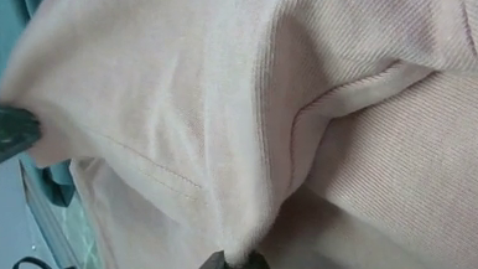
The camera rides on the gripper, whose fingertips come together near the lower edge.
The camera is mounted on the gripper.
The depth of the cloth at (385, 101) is 10.5 cm.
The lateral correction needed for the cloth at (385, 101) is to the right.
